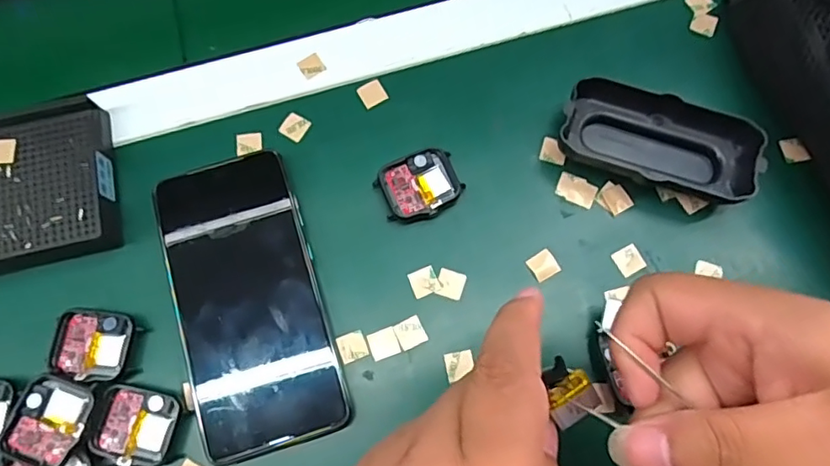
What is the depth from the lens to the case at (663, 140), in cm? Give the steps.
Opposite edges: (565, 113), (759, 167)
True size parallel to the image plane ~ 11.9 cm
Apparent size = sqrt((759 - 565)**2 + (167 - 113)**2) = 201 px
Focal length ~ 550 px
Depth = focal length * true size / apparent size = 550 * 11.9 / 201 = 32.6 cm
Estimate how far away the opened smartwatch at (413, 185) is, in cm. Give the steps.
Opposite edges: (388, 218), (464, 184)
True size parallel to the image plane ~ 5.0 cm
Apparent size = sqrt((464 - 388)**2 + (218 - 184)**2) = 83 px
Depth = focal length * true size / apparent size = 550 * 5.0 / 83 = 33.1 cm
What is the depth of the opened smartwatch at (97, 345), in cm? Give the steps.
Opposite edges: (52, 344), (131, 344)
True size parallel to the image plane ~ 4.4 cm
Apparent size = 131 - 52 = 79 px
Depth = focal length * true size / apparent size = 550 * 4.4 / 79 = 30.6 cm
